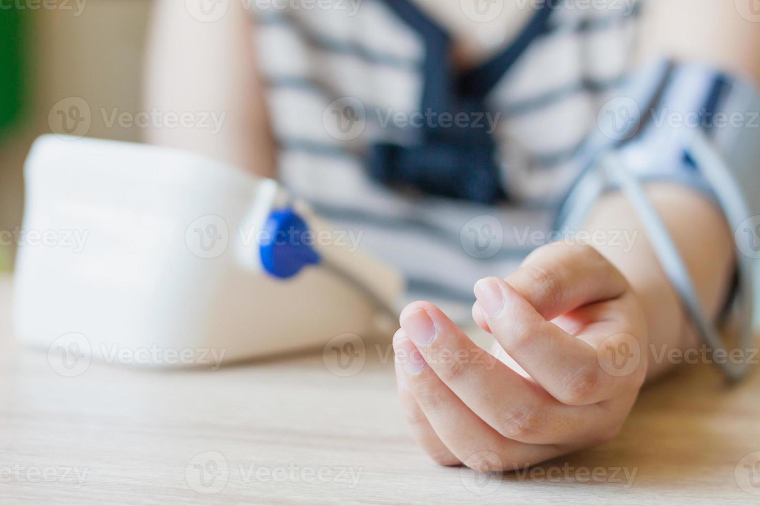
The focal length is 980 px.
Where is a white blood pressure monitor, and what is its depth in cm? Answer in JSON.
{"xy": [179, 257], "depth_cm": 38.9}
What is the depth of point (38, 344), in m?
0.434
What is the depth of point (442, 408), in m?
0.288
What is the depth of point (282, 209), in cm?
40.3
